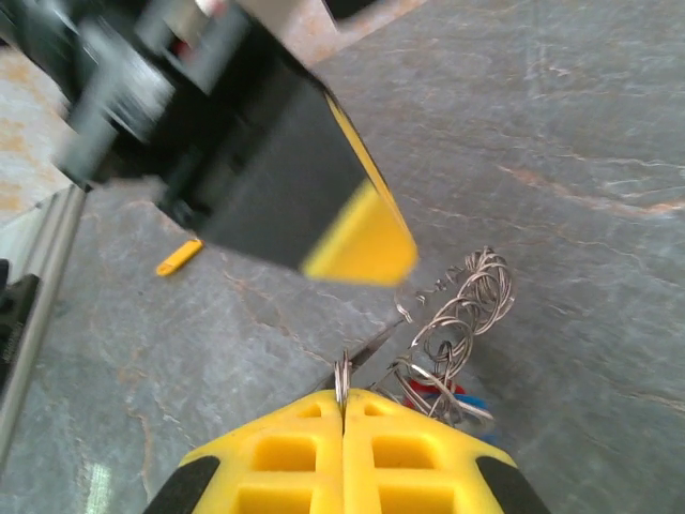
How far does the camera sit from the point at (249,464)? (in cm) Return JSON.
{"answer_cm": 6.4}
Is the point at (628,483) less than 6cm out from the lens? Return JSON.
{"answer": false}
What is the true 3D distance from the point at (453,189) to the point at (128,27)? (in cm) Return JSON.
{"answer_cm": 21.9}
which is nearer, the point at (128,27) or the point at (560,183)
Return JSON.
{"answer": "point at (128,27)"}
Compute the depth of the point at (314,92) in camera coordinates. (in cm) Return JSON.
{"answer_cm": 11.7}
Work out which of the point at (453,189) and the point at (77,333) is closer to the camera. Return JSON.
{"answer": "point at (453,189)"}
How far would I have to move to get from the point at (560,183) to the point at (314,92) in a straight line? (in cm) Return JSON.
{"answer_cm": 19.5}
